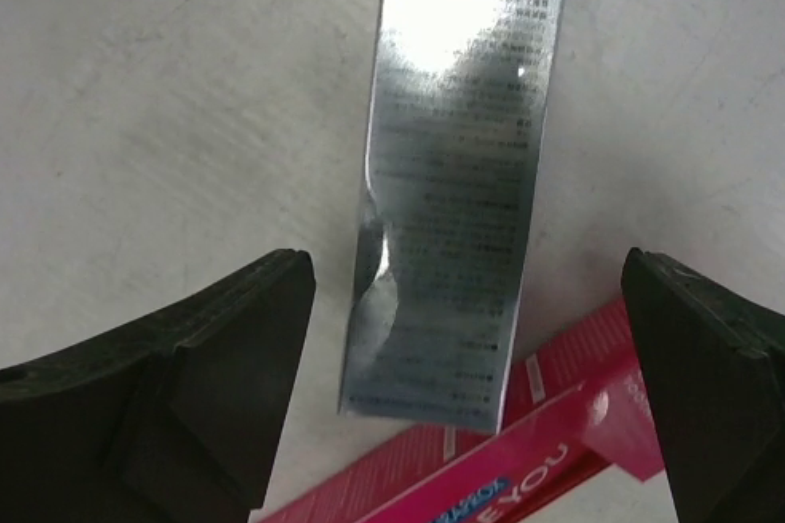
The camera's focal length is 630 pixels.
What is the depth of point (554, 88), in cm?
18.7
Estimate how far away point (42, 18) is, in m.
0.183
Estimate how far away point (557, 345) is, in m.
0.191
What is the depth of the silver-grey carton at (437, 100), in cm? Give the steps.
Actual size ≈ 4.1 cm
Edge pixels: (372, 91), (544, 116)
Size in pixels = sqrt((544 - 372)^2 + (116 - 91)^2) = 174 px
Distance = focal length * actual size / size in pixels = 630 * 4.1 / 174 = 14.8 cm
